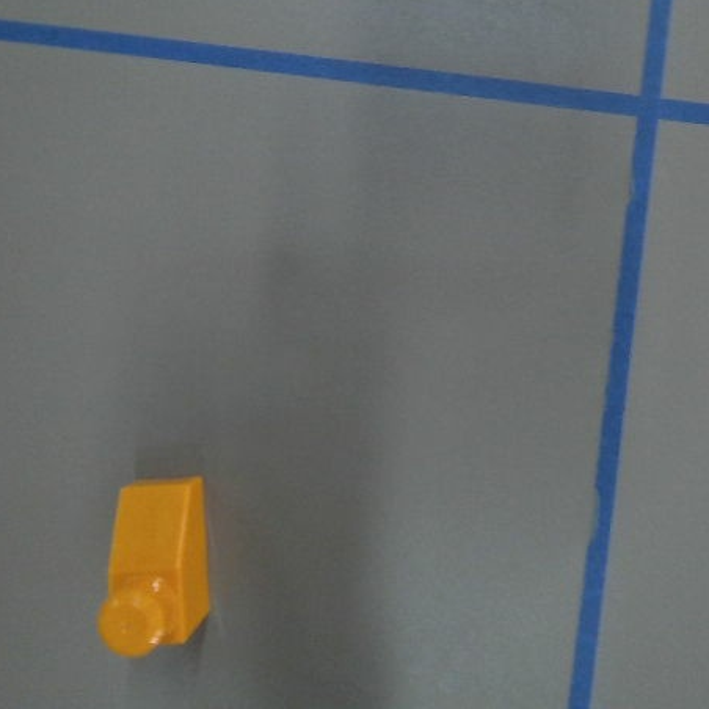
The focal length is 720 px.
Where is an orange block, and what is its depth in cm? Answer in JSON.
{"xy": [156, 606], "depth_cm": 29.0}
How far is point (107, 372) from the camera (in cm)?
34.2
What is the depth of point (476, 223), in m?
0.343
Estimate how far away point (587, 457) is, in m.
0.341
